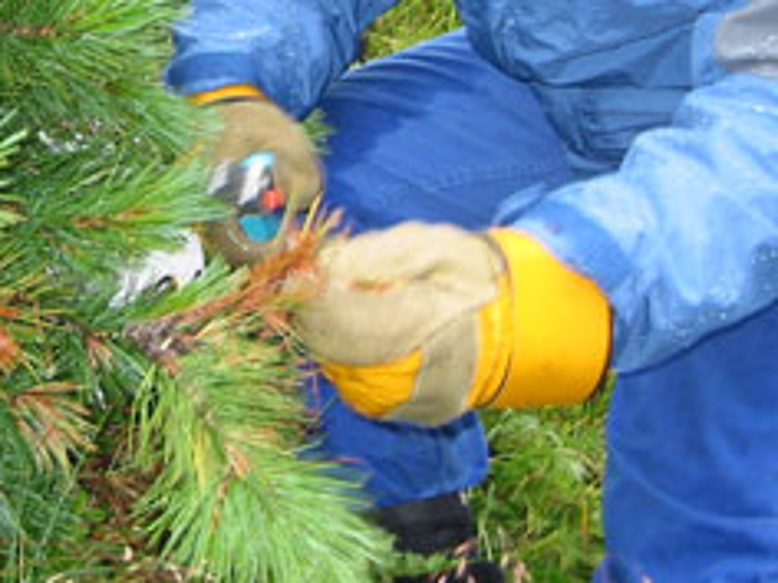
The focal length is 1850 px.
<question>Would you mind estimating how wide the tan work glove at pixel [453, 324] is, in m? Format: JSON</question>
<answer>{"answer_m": 0.105}</answer>
